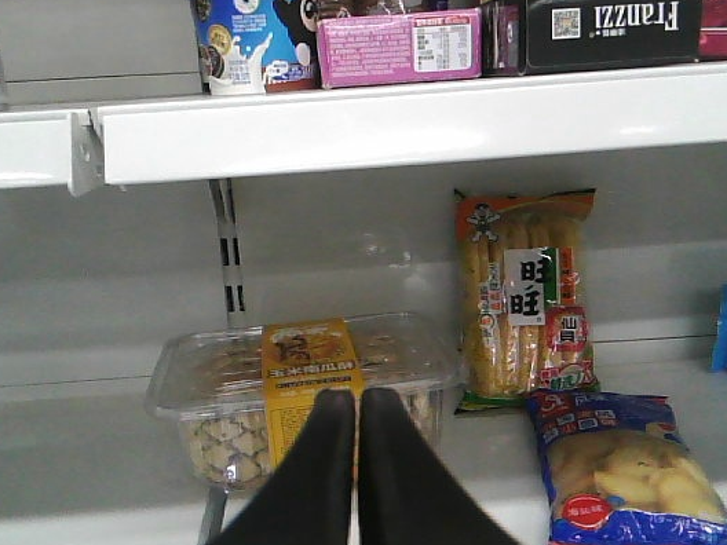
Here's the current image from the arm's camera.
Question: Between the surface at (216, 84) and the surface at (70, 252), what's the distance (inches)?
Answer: approximately 14 inches

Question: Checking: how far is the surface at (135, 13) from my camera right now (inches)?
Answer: approximately 24 inches

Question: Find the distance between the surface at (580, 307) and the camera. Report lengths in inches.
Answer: approximately 25 inches

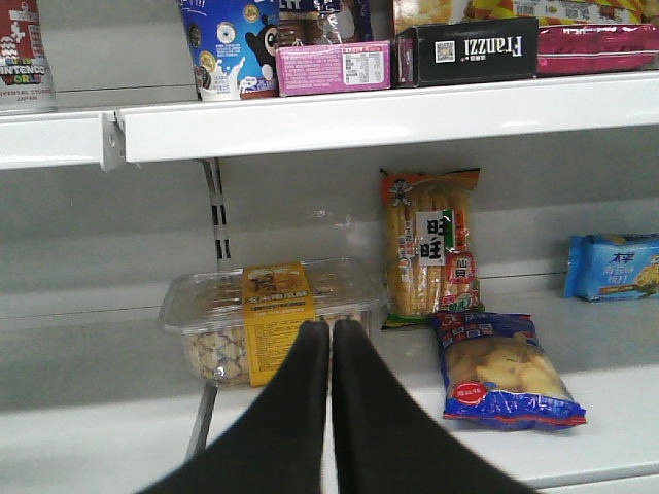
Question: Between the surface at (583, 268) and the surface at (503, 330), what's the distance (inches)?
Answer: approximately 8 inches

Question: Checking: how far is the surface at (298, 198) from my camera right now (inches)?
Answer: approximately 27 inches

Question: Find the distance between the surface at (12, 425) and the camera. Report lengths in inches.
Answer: approximately 20 inches

